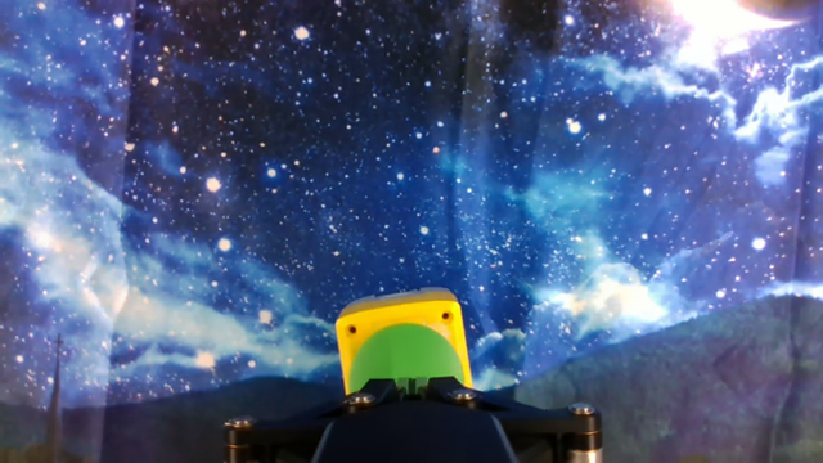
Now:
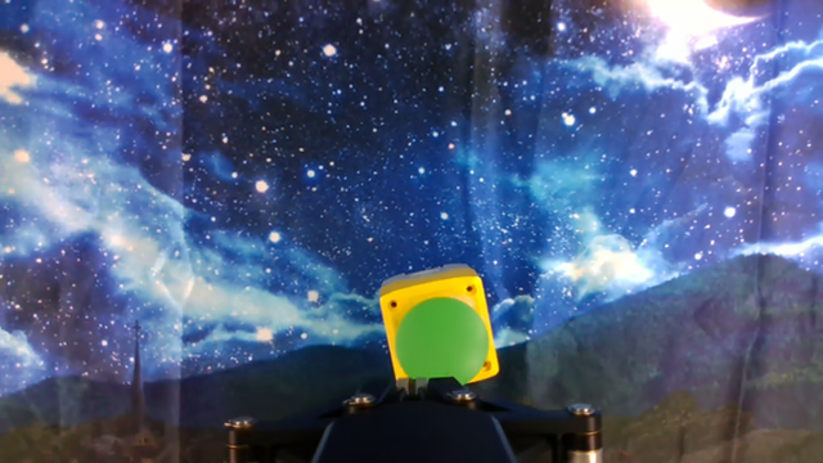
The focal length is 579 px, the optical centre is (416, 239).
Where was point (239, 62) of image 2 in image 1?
[198, 42]
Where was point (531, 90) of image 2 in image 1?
[532, 91]
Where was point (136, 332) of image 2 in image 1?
[58, 348]
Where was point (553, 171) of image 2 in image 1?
[554, 185]
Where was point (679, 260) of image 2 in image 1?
[698, 297]
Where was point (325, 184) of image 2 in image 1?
[288, 186]
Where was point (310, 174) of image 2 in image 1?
[271, 173]
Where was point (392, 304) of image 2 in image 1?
[351, 329]
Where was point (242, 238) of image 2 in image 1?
[187, 244]
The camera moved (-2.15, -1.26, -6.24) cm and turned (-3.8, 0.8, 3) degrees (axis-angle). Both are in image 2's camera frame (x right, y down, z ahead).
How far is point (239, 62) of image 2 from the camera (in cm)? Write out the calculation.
Match in image 1: (198, 42)
Lens distortion: small
Corrected for the turn = (198, 42) rotated by (3.8, -0.8, -3) degrees = (172, 9)
Parallax in x = 172 - 239 = -67 px
Pixels from centre = 172 - 416 = -244 px
Depth = (focal length · move right - pixels from centre · move ahead) / parallax = (579 · (-2.15) - (-244) · (-6.24)) / (-67) = (-1244.85 - 1522.56) / (-67) = -2767.41 / (-67) = 41.3 cm
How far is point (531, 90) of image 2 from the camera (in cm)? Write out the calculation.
Match in image 1: (532, 91)
Lens distortion: small
Corrected for the turn = (532, 91) rotated by (3.8, -0.8, -3) degrees = (517, 44)
Parallax in y = 44 - 90 = -46 px
Pixels from centre = 44 - 239 = -195 px
Depth = (focal length · move down - pixels from centre · move ahead) / parallax = (579 · (-1.26) - (-195) · (-6.24)) / (-46) = (-729.54 - 1216.8) / (-46) = -1946.34 / (-46) = 42.3 cm
